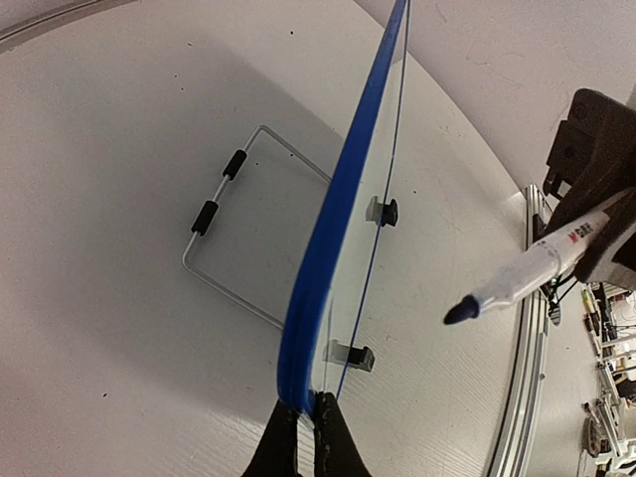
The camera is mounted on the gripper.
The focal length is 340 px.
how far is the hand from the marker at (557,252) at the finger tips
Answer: 3.1 in
